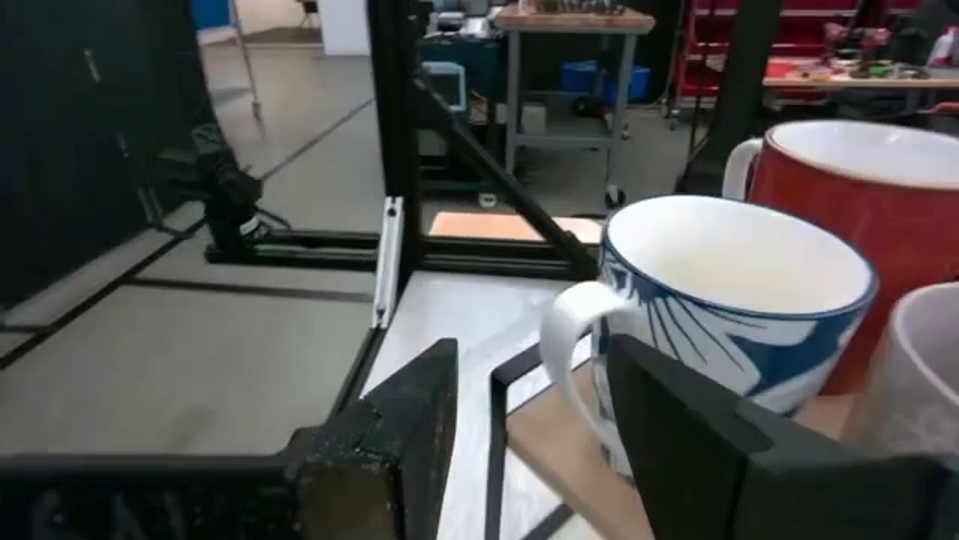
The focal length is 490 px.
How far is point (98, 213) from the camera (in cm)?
227.0
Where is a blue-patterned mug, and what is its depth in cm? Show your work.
Location: (719, 330)
Edges: (599, 268), (803, 402)
Size in the image = sqrt((803 - 599)^2 + (402 - 268)^2) = 244 px
Actual size ≈ 7.2 cm
Depth = focal length * actual size / size in the image = 490 * 7.2 / 244 = 14.5 cm
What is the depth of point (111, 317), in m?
1.911
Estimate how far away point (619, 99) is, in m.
2.430
